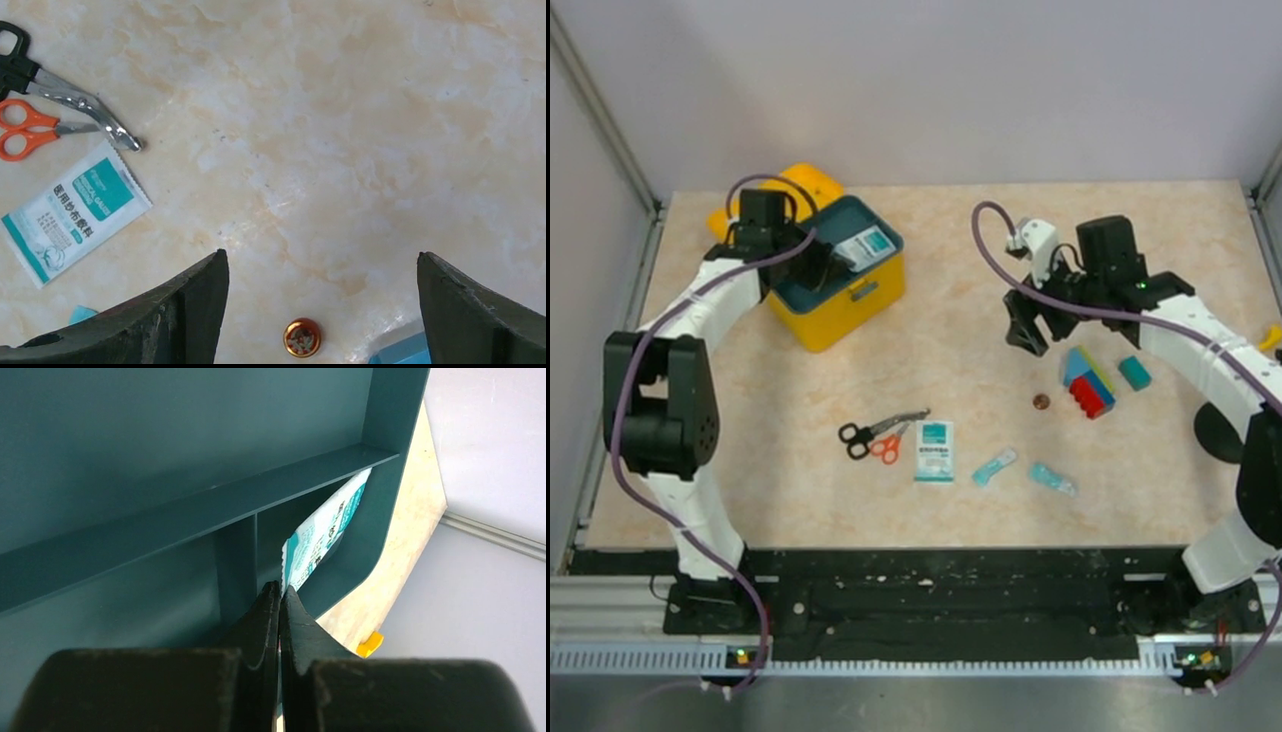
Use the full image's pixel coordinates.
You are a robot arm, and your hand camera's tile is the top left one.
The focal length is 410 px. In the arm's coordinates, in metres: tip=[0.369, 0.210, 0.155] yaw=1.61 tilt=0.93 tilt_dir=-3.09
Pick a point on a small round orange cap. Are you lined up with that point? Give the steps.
Small round orange cap: pixel (300, 337)
Going straight down, the gripper lands at: (330, 245)
Gap right in the image ≈ -0.020 m
Gap up in the image ≈ -0.063 m
Image right, in the arm's axes = (cos(yaw), sin(yaw)) = (cos(1.61), sin(1.61)) = (-0.039, 0.999)
Image up, in the arm's axes = (-sin(yaw), cos(yaw)) = (-0.999, -0.039)
Move = gap right · image right + gap up · image up = -0.020 · (-0.039, 0.999) + (-0.063) · (-0.999, -0.039) = (0.064, -0.018) m
Target = tip + move = (0.369, 0.210) + (0.064, -0.018) = (0.433, 0.192) m
Distance to move = √(0.064² + (-0.018)²) = 0.066 m
Lined up (within 0.02 m)? 0.066 ≥ 0.02, so no
